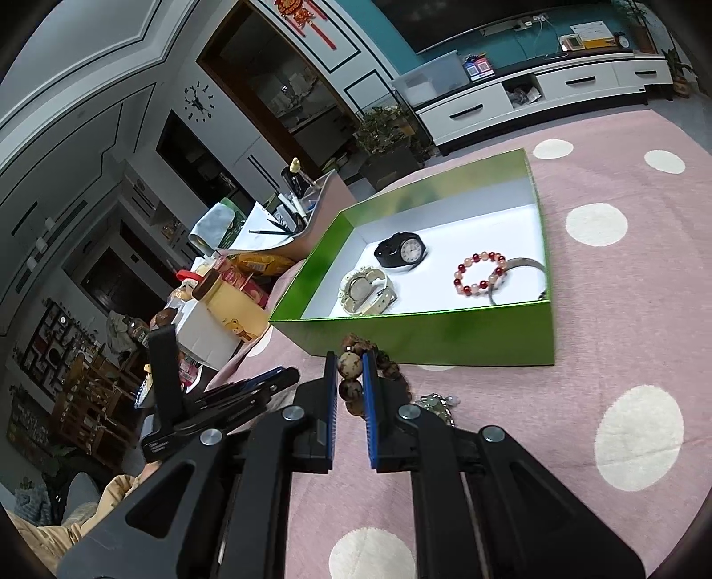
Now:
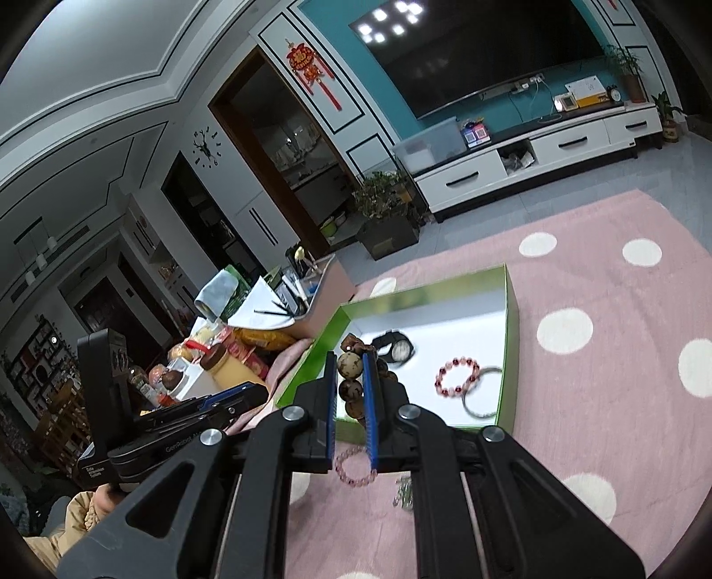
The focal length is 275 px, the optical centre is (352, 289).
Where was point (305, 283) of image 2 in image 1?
[304, 202]
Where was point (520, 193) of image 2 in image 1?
[527, 127]
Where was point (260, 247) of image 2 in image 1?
[261, 193]
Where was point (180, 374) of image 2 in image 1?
[174, 311]
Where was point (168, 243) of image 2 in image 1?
[168, 202]
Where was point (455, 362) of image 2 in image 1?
[476, 257]
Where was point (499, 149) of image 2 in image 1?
[503, 83]
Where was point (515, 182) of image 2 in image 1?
[521, 116]
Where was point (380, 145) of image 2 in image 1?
[379, 81]
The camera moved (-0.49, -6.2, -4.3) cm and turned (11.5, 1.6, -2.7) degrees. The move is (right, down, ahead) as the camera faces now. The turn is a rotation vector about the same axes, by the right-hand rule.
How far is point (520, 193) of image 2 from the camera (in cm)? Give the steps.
Match in image 1: (527, 127)
Lens distortion: too large to triangulate
Depth by eye ≈ 148.7 cm
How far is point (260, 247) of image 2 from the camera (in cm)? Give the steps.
Match in image 1: (261, 193)
Lens distortion: too large to triangulate
Depth by eye ≈ 312.8 cm
